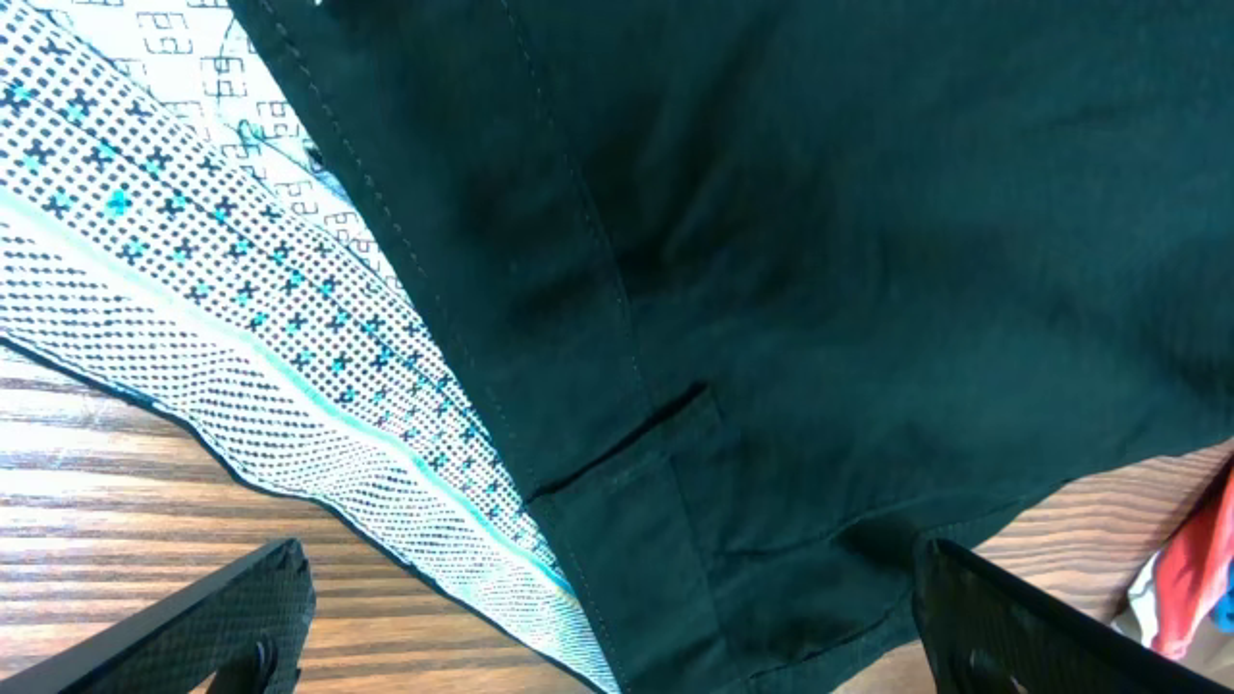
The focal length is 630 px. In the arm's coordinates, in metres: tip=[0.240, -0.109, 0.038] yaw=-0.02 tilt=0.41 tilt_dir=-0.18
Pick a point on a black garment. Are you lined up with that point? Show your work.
Black garment: pixel (806, 240)
Going straight down, the gripper lands at: (520, 392)
Error right in the image ≈ 0.075 m
Error up in the image ≈ 0.023 m
Image right, in the arm's axes = (cos(yaw), sin(yaw)) = (cos(-0.02), sin(-0.02)) = (1.000, -0.020)
Image up, in the arm's axes = (-sin(yaw), cos(yaw)) = (0.020, 1.000)
Move = error right * image right + error up * image up = 0.075 * (1.000, -0.020) + 0.023 * (0.020, 1.000) = (0.075, 0.021) m
Target = tip + move = (0.240, -0.109) + (0.075, 0.021) = (0.315, -0.088) m
Distance to move = sqrt(0.075^2 + 0.021^2) = 0.078 m
Lined up (within 0.02 m)? 0.078 >= 0.02, so no
